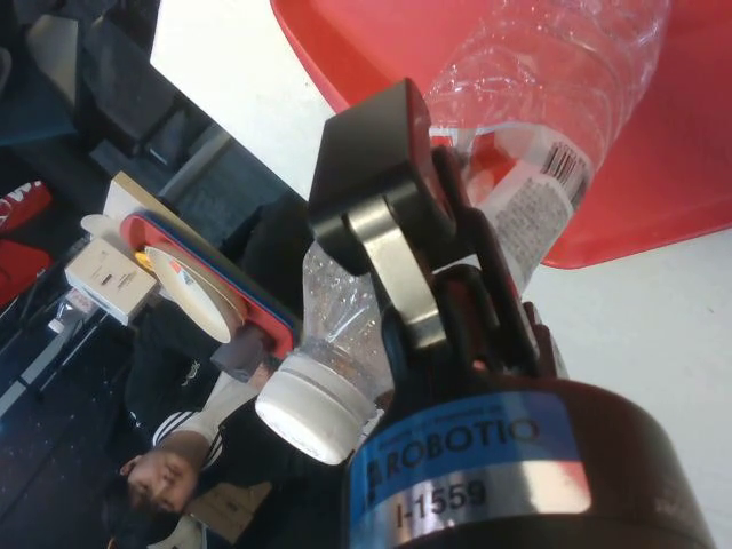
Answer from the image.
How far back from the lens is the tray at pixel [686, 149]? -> approximately 335 mm
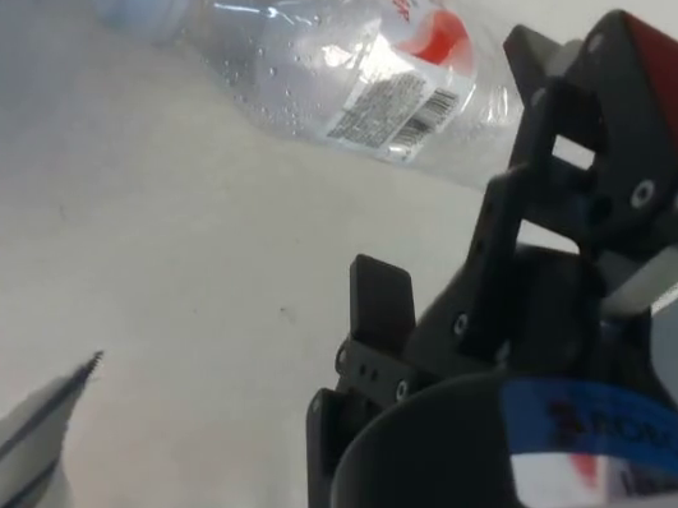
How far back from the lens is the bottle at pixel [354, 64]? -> approximately 249 mm
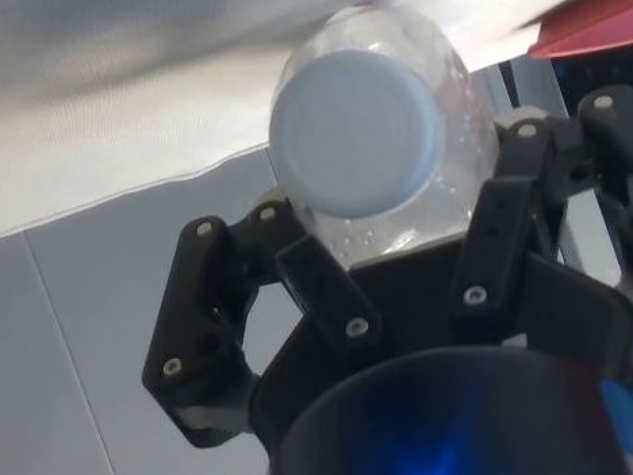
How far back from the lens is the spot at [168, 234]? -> approximately 1307 mm
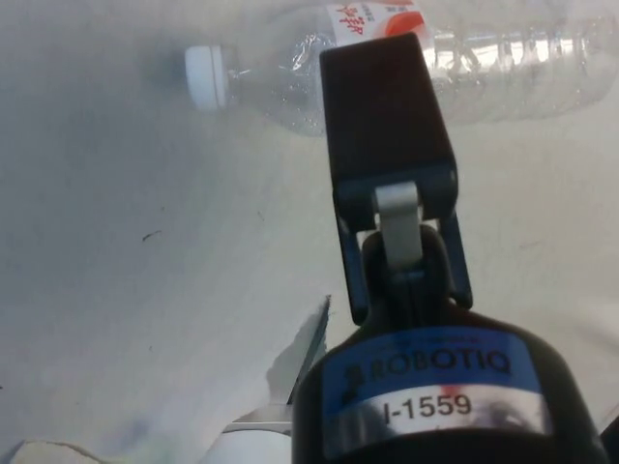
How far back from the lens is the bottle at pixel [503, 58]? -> approximately 295 mm
